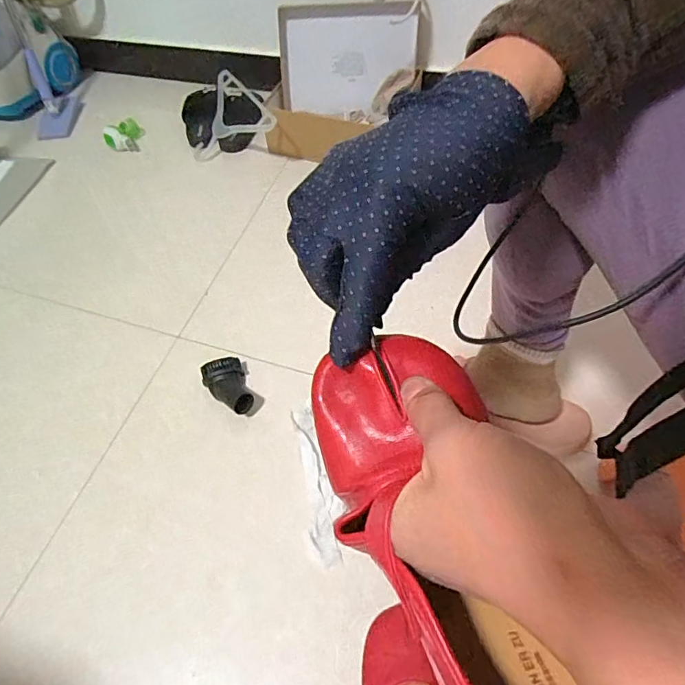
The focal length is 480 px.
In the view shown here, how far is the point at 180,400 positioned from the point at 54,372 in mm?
240

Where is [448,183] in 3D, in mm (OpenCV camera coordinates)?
(47, -73, 215)

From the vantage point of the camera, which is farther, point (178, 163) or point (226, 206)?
point (178, 163)

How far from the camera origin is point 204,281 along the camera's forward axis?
92.8 centimetres

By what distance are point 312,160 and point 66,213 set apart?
0.606 meters

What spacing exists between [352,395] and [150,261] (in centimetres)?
86.9

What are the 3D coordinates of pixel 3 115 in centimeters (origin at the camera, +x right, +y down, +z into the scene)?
(-95.9, -64.1, 124.1)

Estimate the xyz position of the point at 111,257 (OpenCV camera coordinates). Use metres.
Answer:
(-0.502, -0.186, 0.994)

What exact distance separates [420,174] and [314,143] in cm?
108.3

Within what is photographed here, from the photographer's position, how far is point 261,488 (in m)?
0.699

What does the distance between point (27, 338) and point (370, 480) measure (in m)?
0.853

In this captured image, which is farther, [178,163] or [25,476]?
[178,163]

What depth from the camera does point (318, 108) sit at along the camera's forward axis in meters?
1.152

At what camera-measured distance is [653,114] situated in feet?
1.058

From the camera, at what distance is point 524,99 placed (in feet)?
0.770

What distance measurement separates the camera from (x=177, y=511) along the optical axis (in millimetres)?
679

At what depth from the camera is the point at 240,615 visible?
611mm

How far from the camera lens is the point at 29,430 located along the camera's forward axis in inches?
29.58

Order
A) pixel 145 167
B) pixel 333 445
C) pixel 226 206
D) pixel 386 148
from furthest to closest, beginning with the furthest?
pixel 145 167 > pixel 226 206 > pixel 333 445 > pixel 386 148

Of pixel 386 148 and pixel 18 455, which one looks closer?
pixel 386 148

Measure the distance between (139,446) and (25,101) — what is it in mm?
1092

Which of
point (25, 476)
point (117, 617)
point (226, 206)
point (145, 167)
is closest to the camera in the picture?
point (117, 617)

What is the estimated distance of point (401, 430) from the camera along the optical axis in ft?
0.803
